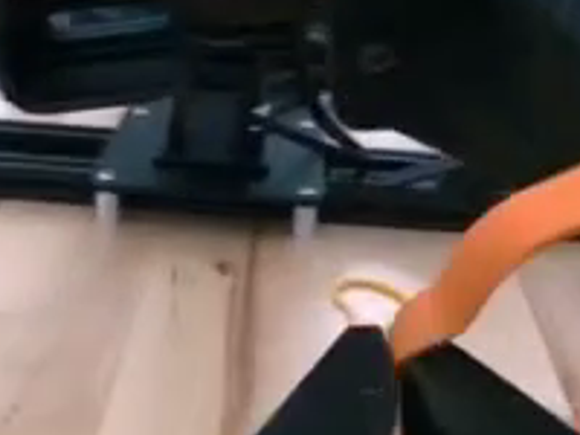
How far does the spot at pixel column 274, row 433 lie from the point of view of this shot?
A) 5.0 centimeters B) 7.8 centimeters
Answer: B)
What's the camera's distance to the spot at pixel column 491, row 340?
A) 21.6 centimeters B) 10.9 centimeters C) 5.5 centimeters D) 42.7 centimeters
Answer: D)
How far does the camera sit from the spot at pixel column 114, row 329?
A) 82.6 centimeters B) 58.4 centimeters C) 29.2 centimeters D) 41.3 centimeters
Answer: D)
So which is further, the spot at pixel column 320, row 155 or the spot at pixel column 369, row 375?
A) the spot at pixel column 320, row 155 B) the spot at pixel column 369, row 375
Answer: A)
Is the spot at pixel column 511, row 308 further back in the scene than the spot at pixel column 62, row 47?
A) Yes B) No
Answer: A)
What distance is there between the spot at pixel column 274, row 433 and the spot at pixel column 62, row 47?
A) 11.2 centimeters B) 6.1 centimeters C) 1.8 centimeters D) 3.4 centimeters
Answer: A)
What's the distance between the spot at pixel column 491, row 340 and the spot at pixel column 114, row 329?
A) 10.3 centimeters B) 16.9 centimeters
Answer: B)
